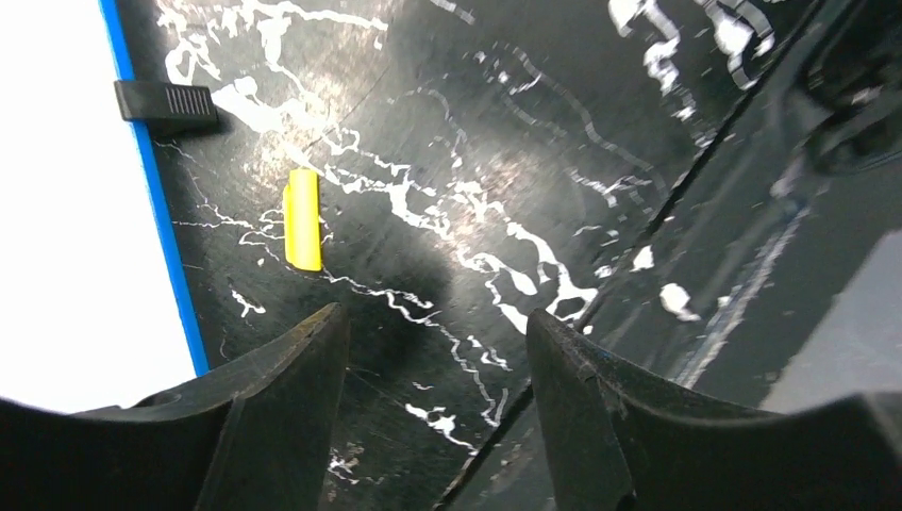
required lateral move for the yellow cap at (302, 191): left
the yellow cap at (302, 191) observed depth (mm): 192
